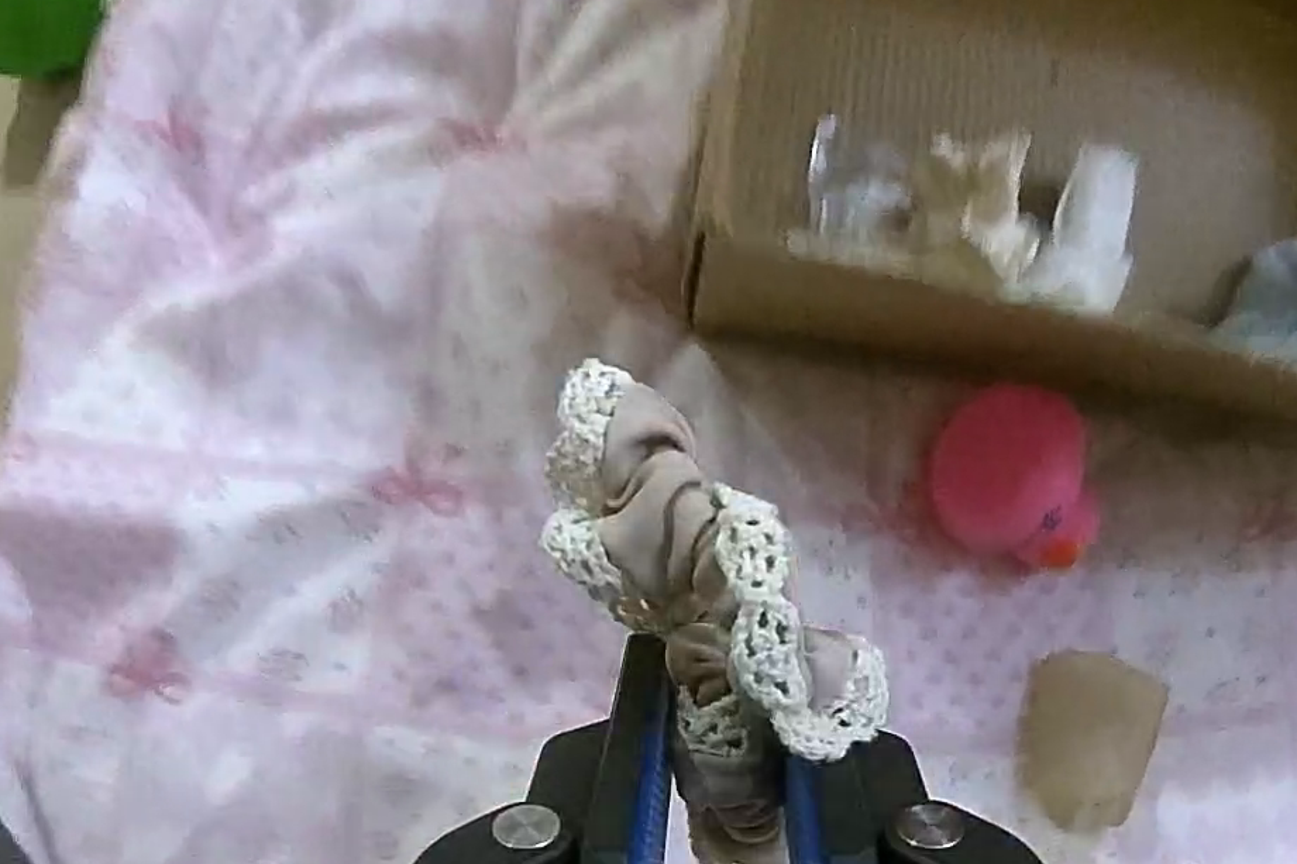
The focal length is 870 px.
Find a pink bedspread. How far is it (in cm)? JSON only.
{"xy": [340, 262], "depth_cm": 22.1}
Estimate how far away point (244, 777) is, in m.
0.172
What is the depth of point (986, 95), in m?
0.263
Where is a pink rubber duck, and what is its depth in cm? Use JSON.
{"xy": [1017, 474], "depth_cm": 20.4}
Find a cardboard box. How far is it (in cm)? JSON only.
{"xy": [1144, 347], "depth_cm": 17.2}
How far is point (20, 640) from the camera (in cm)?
17.5
